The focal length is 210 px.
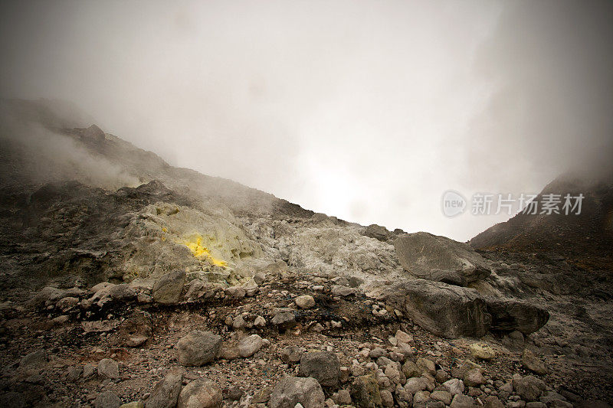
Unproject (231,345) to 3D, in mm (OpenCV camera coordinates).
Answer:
(-1466, 2754, 4145)

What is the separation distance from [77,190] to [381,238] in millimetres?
16888

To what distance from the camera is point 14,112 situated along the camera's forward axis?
51.4 feet

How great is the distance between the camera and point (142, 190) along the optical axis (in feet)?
37.7

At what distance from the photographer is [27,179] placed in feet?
33.0

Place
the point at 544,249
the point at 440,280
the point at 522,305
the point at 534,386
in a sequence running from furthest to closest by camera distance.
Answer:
the point at 544,249 > the point at 440,280 > the point at 522,305 > the point at 534,386

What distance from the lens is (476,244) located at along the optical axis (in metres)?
43.6

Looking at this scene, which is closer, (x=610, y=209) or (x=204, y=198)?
(x=204, y=198)

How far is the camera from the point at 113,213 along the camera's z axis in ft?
30.2

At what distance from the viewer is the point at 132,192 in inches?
421

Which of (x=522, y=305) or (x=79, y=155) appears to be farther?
(x=79, y=155)

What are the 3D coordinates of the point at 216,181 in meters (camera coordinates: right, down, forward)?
(-8.65, -2.21, 20.50)

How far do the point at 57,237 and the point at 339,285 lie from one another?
33.8 feet

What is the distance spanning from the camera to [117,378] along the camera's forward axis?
10.7 feet

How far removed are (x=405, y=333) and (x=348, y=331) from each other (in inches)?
51.7

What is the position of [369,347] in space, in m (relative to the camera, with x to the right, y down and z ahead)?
(1.23, 2.80, 4.17)

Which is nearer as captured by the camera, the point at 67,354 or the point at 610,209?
the point at 67,354

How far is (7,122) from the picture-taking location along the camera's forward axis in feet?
43.1

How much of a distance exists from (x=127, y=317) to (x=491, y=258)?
79.2 ft

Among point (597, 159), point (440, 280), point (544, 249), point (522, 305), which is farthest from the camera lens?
point (597, 159)

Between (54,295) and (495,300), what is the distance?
1121 cm

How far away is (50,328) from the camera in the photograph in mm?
4348

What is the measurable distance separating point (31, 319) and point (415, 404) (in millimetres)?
7505
